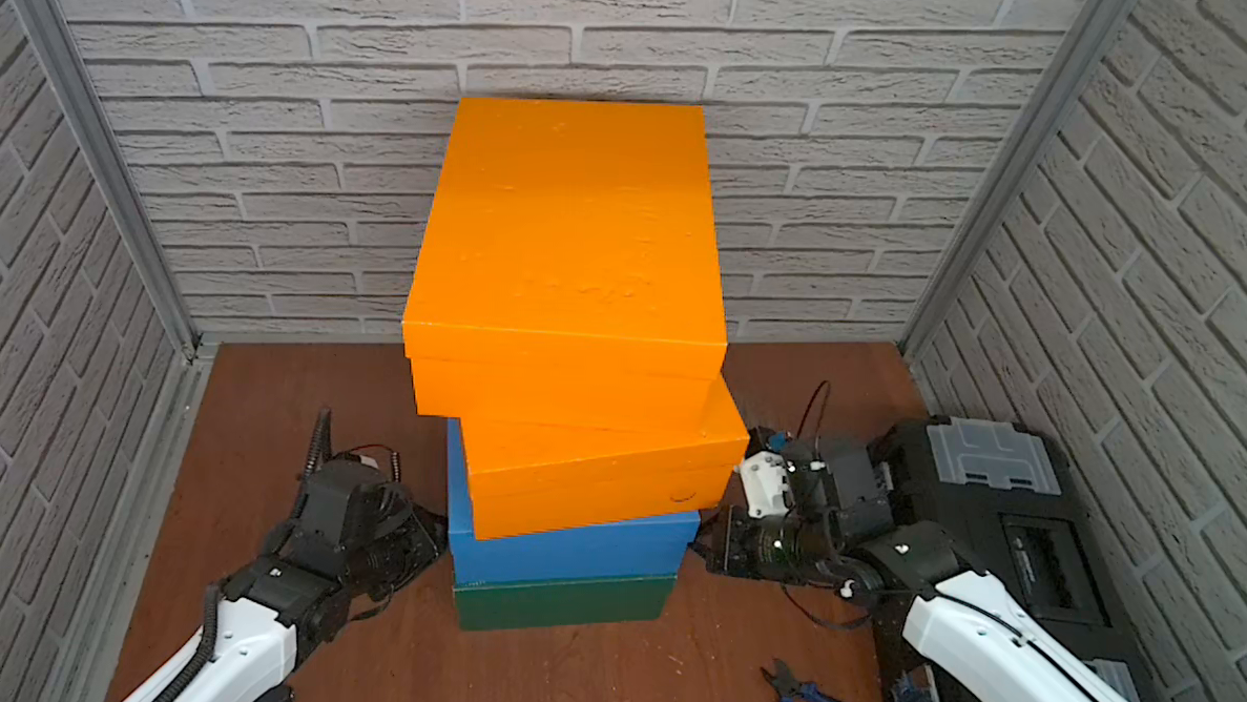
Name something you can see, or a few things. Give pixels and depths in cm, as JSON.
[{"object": "blue handled pliers", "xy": [789, 688], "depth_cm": 87.2}]
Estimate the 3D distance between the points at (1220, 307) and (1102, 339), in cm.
14.7
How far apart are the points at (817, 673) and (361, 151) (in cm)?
87.4
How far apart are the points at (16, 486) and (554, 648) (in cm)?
63.8
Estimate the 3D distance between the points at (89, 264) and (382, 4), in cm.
50.0
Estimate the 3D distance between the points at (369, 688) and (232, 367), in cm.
58.3
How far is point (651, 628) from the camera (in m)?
0.937
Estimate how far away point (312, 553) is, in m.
0.638
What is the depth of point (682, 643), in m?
0.921
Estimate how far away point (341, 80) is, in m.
0.941
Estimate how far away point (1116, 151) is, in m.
0.856
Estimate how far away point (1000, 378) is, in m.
1.057
